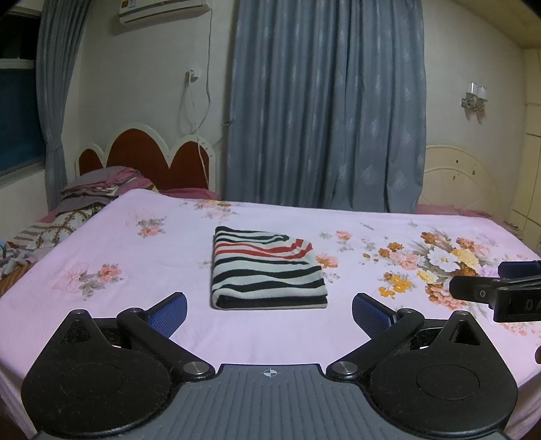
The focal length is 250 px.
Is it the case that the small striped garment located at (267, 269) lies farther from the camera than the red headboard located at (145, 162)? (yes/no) no
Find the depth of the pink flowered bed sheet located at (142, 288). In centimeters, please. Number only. 45.6
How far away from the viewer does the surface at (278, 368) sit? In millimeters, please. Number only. 63
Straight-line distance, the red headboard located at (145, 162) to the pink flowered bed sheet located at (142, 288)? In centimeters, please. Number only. 172.4
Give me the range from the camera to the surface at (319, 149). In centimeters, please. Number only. 182.4
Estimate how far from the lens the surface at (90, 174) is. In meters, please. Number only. 1.431
